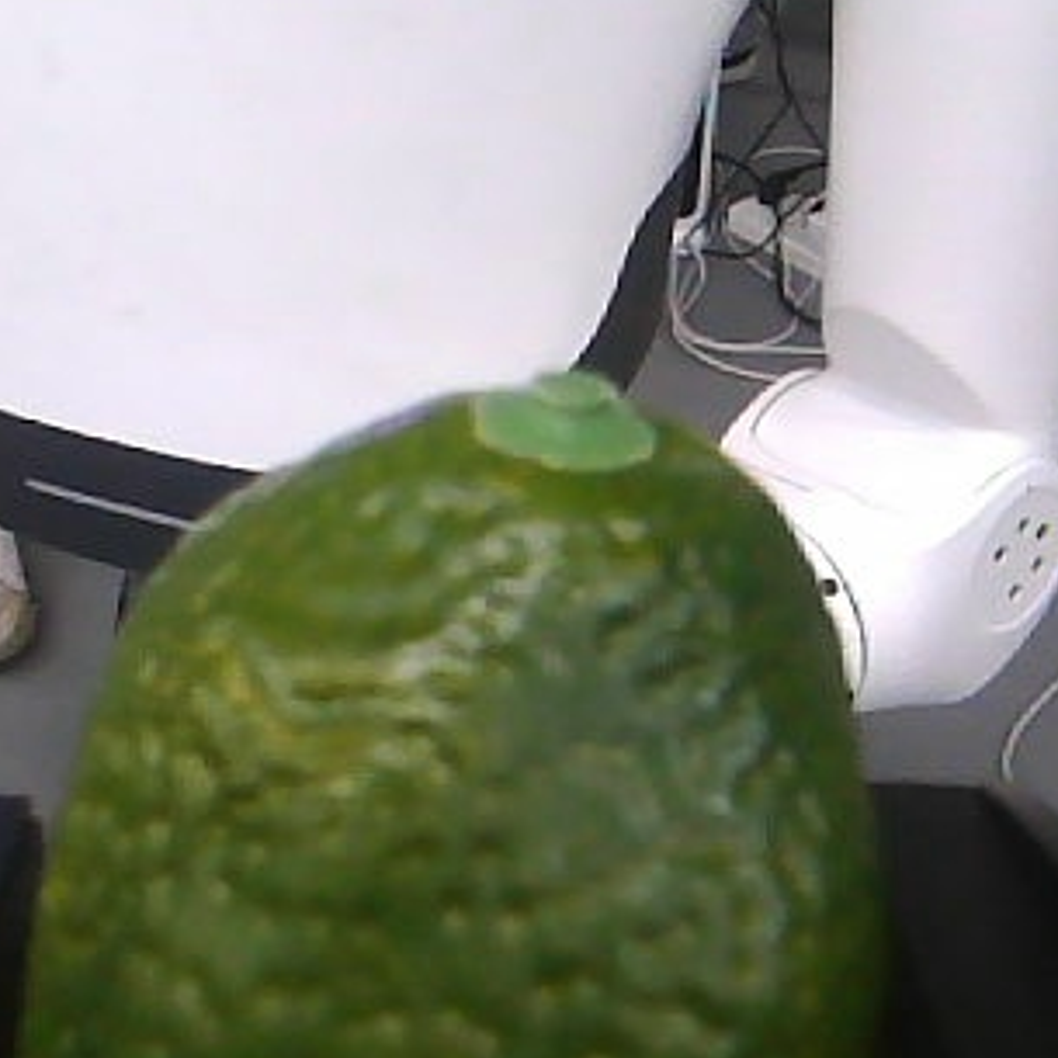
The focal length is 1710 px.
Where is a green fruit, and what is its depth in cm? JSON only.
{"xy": [456, 962], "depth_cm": 8.9}
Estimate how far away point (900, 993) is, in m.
0.10
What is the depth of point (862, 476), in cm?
52.9
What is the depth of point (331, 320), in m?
0.50
